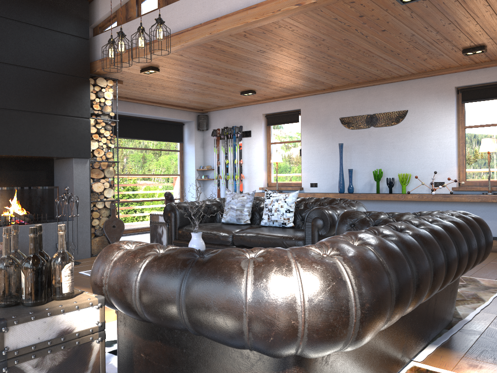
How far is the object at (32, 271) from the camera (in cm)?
160.3
